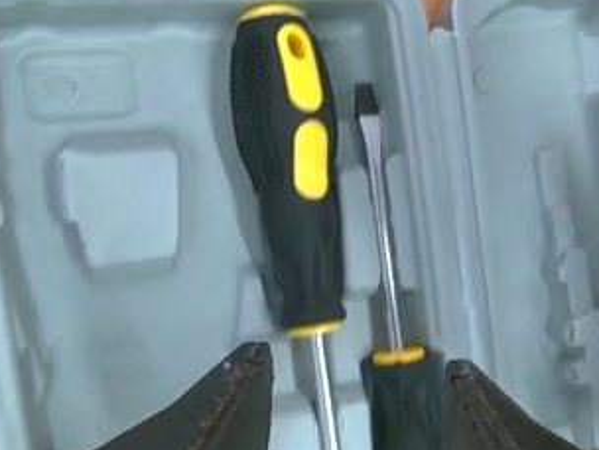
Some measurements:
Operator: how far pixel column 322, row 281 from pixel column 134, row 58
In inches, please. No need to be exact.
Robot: It's about 3 inches.
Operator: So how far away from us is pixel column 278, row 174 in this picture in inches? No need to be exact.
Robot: It's roughly 8 inches from the lens.
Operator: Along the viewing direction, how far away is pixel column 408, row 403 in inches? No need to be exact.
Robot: The depth is 8 inches.
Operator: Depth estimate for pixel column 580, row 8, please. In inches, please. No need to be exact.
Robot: Its depth is about 9 inches.
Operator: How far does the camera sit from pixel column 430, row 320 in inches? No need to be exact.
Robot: The camera is 8 inches from pixel column 430, row 320.
